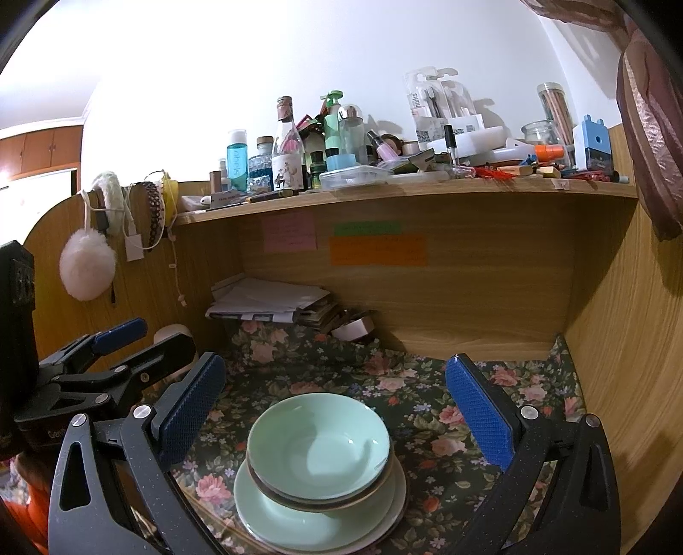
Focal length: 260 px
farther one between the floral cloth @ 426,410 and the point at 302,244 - The point at 302,244.
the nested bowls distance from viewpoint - 267 mm.
